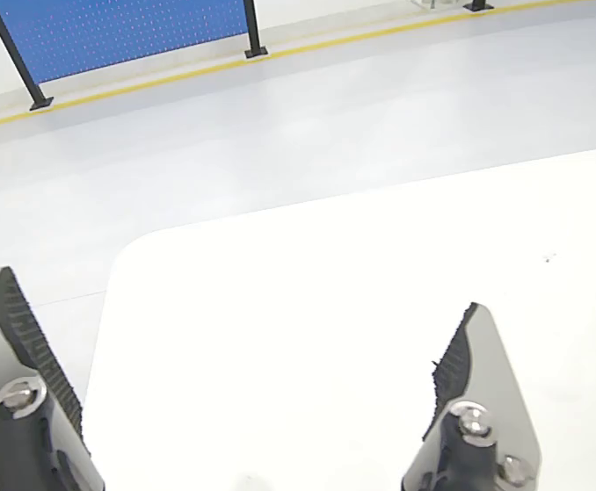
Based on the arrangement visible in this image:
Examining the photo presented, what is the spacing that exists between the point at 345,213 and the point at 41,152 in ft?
7.553

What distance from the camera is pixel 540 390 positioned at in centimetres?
28.3

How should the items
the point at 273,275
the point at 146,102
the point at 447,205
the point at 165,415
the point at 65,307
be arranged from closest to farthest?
1. the point at 165,415
2. the point at 273,275
3. the point at 447,205
4. the point at 65,307
5. the point at 146,102

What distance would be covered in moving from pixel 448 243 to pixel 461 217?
0.040 meters

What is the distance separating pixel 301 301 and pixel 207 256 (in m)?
0.111

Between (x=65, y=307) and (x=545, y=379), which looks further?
(x=65, y=307)

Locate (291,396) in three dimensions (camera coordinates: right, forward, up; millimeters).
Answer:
(-4, 290, -106)

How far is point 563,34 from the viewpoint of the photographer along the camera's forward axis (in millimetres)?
2534

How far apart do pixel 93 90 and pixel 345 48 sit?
5.376 ft

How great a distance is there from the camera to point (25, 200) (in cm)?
184.2

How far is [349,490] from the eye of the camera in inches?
9.51

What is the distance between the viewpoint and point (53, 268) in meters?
1.481

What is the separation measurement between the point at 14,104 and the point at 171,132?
1.333 m

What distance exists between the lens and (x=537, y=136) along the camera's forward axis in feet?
5.982

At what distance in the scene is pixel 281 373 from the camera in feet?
0.995

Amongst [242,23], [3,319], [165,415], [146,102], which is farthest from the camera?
[242,23]

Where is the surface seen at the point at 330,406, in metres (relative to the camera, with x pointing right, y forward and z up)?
(0.023, 0.283, -0.110)

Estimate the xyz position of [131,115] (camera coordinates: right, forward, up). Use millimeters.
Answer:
(-948, 2371, 747)

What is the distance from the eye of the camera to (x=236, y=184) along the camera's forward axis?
177.7 cm

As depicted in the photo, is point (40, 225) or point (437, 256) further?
point (40, 225)

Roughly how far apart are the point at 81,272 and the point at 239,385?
138.1 centimetres

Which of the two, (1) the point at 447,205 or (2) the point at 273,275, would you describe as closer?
(2) the point at 273,275

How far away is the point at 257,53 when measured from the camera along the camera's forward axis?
2839mm
